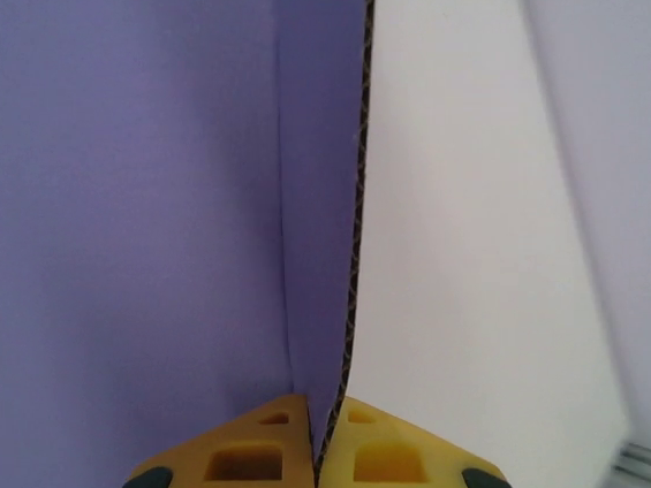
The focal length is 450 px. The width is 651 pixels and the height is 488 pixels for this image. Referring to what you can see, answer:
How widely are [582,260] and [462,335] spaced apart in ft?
0.695

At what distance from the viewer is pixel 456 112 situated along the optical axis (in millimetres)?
356

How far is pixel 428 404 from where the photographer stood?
336mm

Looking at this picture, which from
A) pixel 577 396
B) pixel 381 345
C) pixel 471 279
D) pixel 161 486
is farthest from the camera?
pixel 577 396

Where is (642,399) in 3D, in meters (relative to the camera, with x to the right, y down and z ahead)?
(0.382, 0.188, 0.539)

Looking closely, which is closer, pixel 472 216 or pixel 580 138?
pixel 472 216

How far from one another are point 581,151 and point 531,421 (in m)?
0.264

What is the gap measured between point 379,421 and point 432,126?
0.969ft

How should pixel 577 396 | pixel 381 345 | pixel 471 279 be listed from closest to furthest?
1. pixel 381 345
2. pixel 471 279
3. pixel 577 396

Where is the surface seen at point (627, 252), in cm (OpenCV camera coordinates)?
(30.7, 0.9, 45.7)

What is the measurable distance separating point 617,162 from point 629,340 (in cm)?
21.7

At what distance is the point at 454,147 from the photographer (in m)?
0.354

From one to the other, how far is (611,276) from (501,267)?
0.181m

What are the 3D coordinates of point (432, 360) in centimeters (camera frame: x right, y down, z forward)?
(8.1, 8.8, 33.8)

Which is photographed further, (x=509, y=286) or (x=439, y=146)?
(x=509, y=286)

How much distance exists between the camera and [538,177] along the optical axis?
0.428 metres

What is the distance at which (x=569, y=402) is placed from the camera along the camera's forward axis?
1.528 ft

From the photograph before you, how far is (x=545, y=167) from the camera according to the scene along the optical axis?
0.435 meters

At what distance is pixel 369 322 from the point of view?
0.300 meters

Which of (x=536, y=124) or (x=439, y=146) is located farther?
(x=536, y=124)

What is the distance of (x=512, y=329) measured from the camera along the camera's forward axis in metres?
0.402

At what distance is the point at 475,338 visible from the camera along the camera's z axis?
1.213 ft

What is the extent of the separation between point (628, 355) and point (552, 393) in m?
0.147
